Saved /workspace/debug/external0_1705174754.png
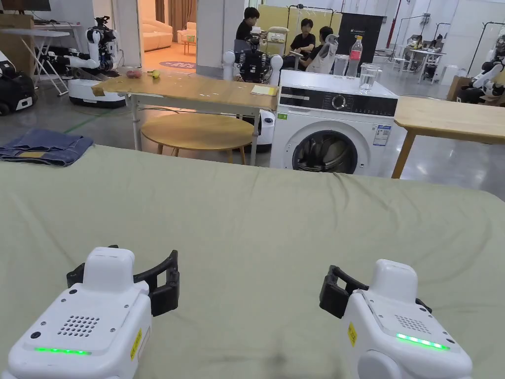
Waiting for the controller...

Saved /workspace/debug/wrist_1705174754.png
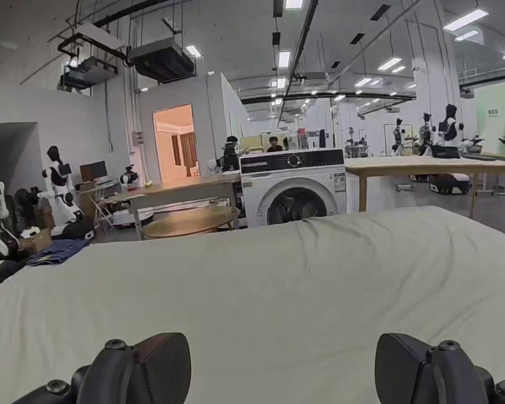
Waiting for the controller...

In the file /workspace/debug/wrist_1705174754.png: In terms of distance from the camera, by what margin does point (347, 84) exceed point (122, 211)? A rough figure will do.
Approx. 12 feet.
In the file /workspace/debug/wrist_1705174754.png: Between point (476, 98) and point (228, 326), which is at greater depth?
Point (476, 98).
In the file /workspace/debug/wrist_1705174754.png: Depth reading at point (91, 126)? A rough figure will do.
Approx. 17 feet.
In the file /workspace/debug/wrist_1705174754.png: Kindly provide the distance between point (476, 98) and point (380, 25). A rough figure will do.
Approx. 16 feet.
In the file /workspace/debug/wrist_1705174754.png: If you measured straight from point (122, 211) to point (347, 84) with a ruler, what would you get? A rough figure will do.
Approx. 25 feet.
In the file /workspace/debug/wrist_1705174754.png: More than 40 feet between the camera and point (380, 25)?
No.
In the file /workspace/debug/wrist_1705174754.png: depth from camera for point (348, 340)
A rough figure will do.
Approx. 1 foot.
